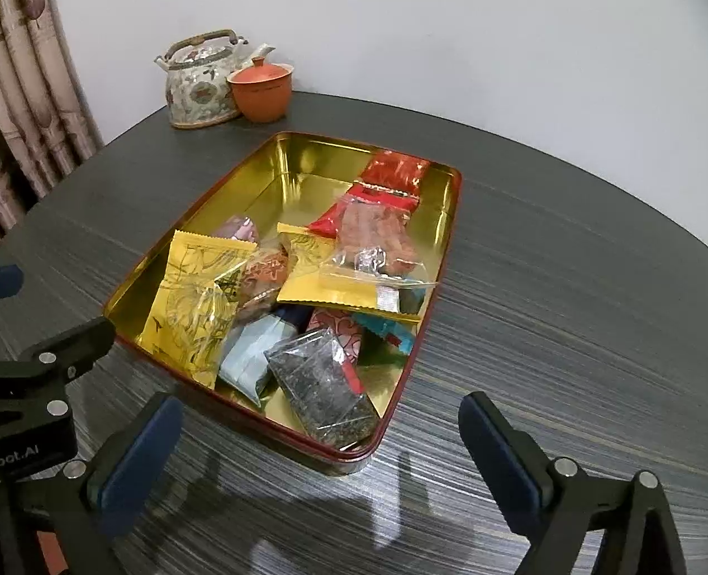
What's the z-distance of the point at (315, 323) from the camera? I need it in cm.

Around 20 cm

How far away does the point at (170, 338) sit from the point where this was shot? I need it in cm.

Around 17 cm

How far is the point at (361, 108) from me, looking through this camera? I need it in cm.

Around 45 cm

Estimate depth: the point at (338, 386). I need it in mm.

Around 164 mm

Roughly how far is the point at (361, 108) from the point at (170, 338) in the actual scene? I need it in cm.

Around 42 cm

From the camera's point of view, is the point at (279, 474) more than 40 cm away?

Nope

